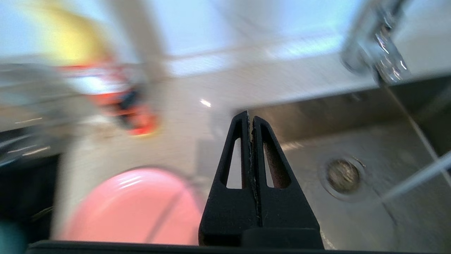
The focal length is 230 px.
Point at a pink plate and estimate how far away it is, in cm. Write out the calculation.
Position in the image: (140, 208)
Edge pixels: (81, 203), (199, 207)
Span in the image = √((199 − 81)² + (207 − 203)²) = 118 px
Real span ≈ 16.4 cm
Distance from the camera = focal length × real span / span in the image = 230 × 16.4 / 118 = 32.0 cm
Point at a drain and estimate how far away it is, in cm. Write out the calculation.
Position in the image: (342, 174)
Edge pixels: (326, 176), (360, 176)
Span in the image = 360 − 326 = 34 px
Real span ≈ 8.2 cm
Distance from the camera = focal length × real span / span in the image = 230 × 8.2 / 34 = 55.5 cm
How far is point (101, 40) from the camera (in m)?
0.244
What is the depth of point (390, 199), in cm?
53.2
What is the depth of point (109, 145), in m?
0.383
